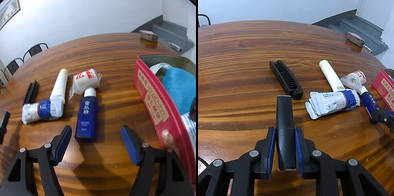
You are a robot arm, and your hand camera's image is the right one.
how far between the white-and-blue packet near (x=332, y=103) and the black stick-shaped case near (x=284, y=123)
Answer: about 91 millimetres
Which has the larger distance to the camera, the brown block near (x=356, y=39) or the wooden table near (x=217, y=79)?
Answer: the brown block
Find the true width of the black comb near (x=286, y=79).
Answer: about 31 millimetres
